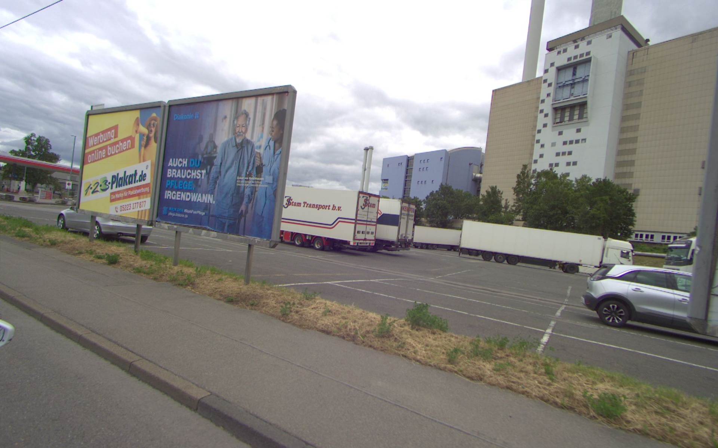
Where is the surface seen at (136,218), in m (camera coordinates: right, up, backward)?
(-5.30, 0.35, -8.73)

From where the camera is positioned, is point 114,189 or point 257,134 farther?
point 114,189

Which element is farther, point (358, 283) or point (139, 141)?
point (358, 283)

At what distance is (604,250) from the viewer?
38.1m

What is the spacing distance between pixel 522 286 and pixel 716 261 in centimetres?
1550

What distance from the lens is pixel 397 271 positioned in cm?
1874

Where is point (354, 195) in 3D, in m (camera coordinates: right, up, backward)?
(-0.39, 2.29, -23.04)

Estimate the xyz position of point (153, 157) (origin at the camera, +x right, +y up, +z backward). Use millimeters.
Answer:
(-4786, 1696, -8516)

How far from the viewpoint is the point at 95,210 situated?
978cm

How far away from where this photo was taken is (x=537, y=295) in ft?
51.1

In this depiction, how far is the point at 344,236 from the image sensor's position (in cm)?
2335

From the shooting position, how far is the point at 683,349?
7460 millimetres

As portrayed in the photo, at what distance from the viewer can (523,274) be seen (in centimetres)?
2486

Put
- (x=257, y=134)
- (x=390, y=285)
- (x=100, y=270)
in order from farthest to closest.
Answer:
(x=390, y=285), (x=100, y=270), (x=257, y=134)

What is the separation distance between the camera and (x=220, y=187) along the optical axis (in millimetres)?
7252

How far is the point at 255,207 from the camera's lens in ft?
22.0

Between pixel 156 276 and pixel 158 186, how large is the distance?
2.26 meters

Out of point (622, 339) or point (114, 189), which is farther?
point (114, 189)

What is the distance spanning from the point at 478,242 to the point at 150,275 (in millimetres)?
37025

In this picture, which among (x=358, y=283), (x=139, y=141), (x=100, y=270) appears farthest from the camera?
(x=358, y=283)

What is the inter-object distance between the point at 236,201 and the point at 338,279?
5.12 metres

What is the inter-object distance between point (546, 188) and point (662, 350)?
2842 inches

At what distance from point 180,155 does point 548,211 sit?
71709mm
